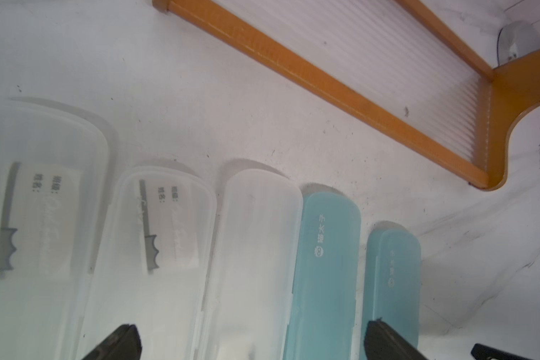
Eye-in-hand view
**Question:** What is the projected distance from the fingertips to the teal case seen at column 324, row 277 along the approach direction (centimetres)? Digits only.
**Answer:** 11.7

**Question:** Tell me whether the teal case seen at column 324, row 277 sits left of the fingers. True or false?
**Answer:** false

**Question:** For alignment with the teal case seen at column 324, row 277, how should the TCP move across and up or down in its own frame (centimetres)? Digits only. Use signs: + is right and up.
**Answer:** [8.1, -8.8]

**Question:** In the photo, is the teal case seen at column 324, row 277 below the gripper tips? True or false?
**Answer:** false

